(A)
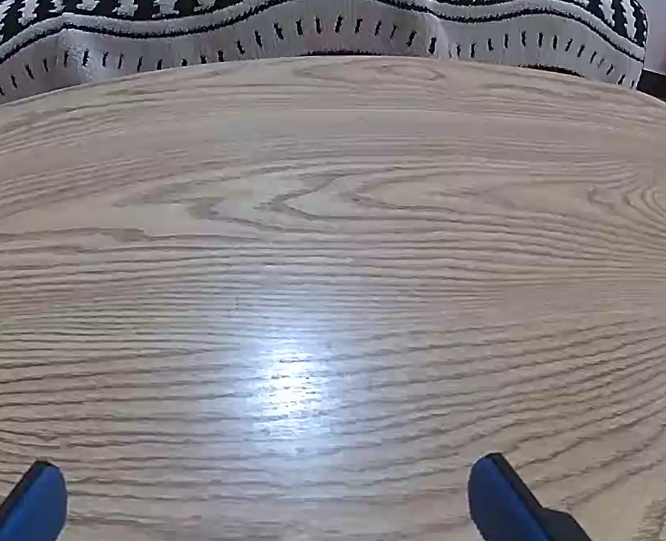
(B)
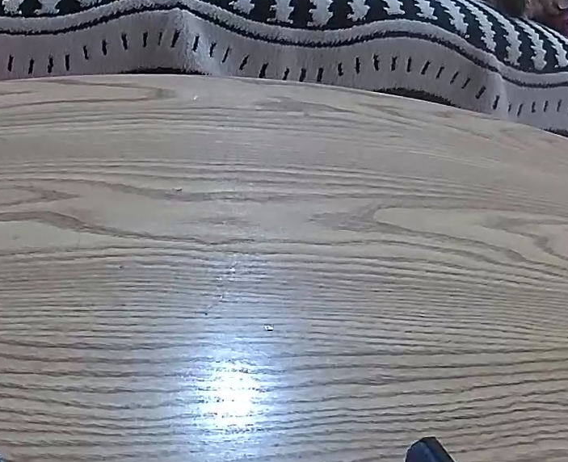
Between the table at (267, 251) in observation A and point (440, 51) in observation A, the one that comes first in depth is the table at (267, 251) in observation A.
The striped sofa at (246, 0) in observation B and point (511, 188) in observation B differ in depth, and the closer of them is point (511, 188) in observation B.
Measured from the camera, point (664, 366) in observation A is 0.177 m away.
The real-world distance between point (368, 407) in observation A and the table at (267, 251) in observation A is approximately 0.086 m.
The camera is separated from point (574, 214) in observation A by 0.246 m.
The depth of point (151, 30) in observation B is 0.703 m.
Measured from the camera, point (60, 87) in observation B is 0.371 m away.
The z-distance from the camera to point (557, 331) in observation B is 0.245 m.
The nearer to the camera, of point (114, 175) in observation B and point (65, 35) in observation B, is point (114, 175) in observation B.
